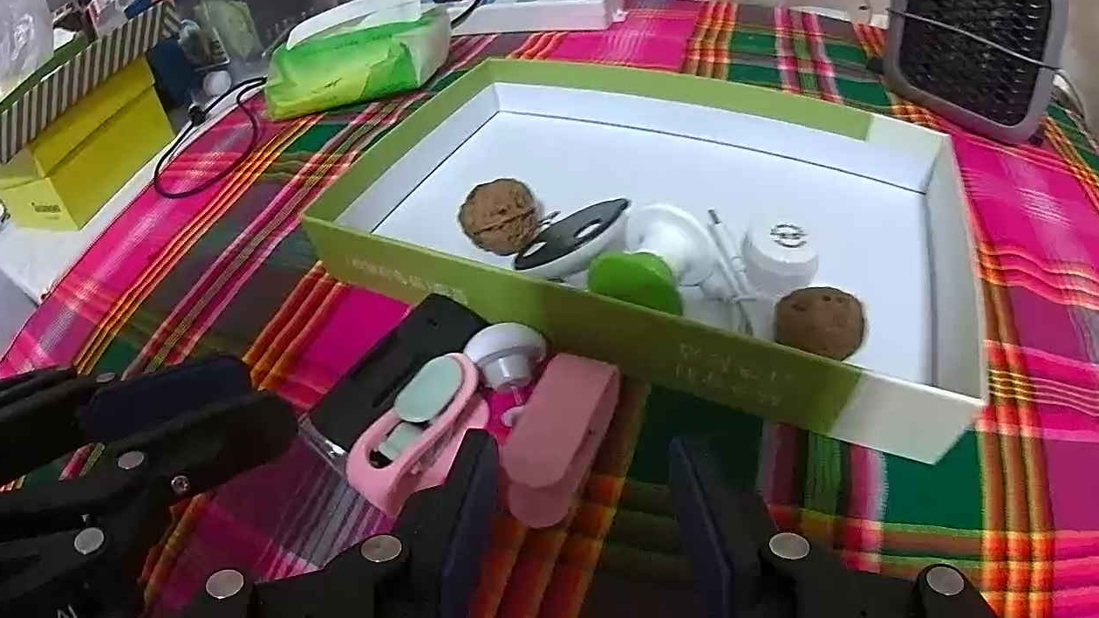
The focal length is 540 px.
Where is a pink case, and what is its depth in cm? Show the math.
Location: (549, 450)
Edges: (519, 418), (594, 458)
Size in pixels = sqrt((594 - 519)**2 + (458 - 418)**2) = 85 px
Physical size ~ 2.3 cm
Depth = focal length * physical size / size in pixels = 540 * 2.3 / 85 = 14.6 cm
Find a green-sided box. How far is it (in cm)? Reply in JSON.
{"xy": [579, 132], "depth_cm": 27.1}
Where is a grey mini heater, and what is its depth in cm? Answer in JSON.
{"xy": [976, 29], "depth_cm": 22.2}
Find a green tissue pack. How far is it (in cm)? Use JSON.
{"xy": [380, 44], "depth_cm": 32.9}
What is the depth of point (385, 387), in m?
0.15
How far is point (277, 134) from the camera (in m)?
0.33
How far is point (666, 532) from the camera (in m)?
0.14
